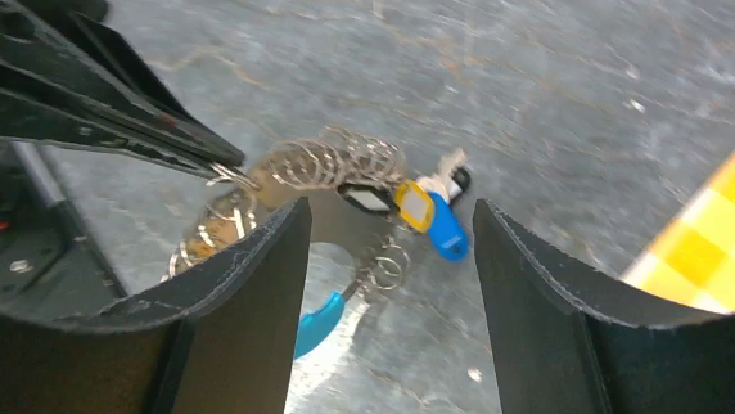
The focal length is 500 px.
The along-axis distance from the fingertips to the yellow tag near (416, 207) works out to 6.4 centimeters.
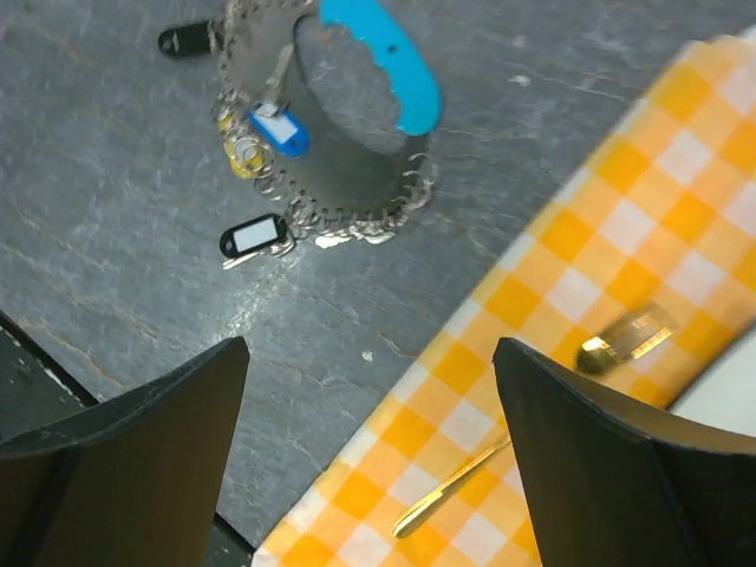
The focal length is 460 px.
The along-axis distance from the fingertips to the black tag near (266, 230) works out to 14.7 centimeters.
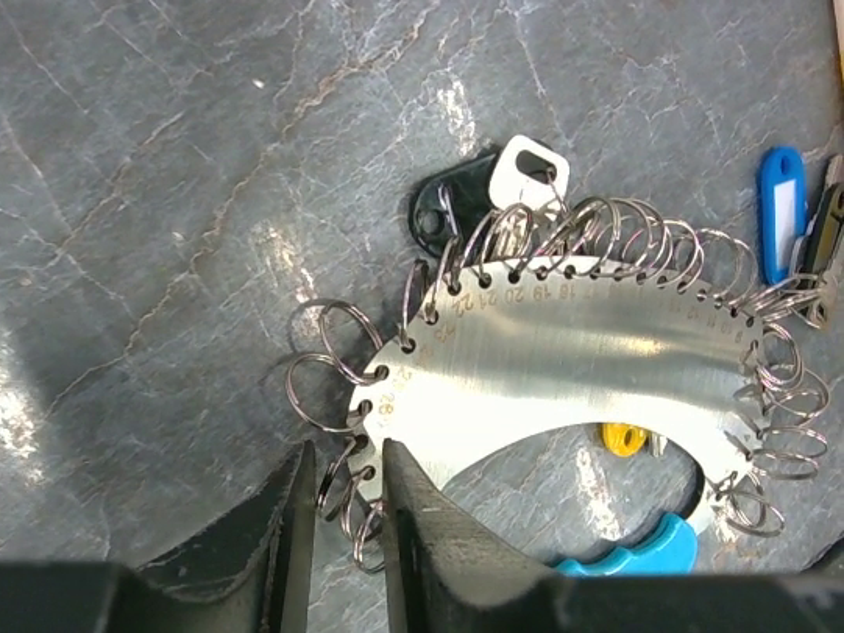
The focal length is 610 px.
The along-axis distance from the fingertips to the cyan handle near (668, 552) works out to 0.7 centimeters.
